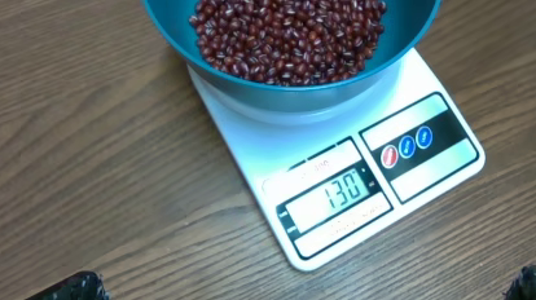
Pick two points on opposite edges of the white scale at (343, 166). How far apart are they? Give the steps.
Physical span ≈ 14.9 cm
Opposite edges: (244, 174), (431, 71)
Apparent span = √((431 - 244)² + (174 - 71)²) = 213 px
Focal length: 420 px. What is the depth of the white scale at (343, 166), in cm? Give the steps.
Distance from the camera = focal length × physical span / apparent span = 420 × 14.9 / 213 = 29.4 cm
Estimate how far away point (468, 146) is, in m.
0.286
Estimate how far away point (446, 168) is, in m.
0.281
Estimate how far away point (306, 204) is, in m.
0.264
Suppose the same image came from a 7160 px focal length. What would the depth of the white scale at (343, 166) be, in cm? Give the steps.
Distance from the camera = focal length × physical span / apparent span = 7160 × 14.9 / 213 = 500.9 cm
